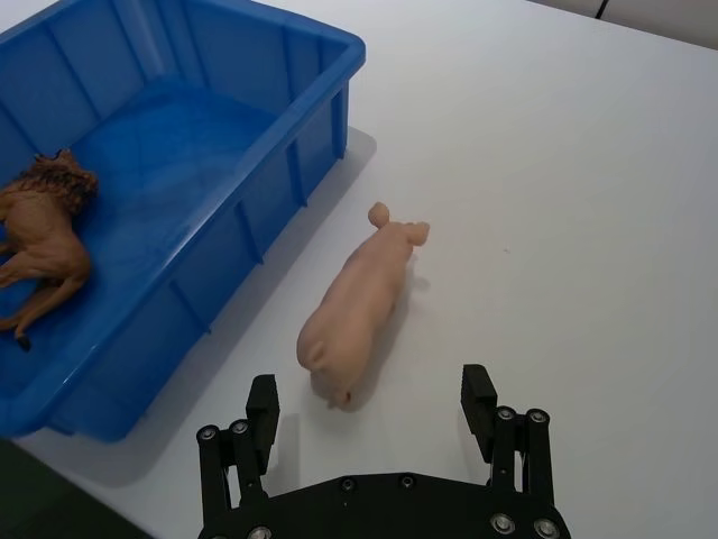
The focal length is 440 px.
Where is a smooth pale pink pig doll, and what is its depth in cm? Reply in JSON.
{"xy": [360, 298], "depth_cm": 18.5}
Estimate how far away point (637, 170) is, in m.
0.291
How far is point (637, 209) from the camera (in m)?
0.274
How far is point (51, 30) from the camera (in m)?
0.251
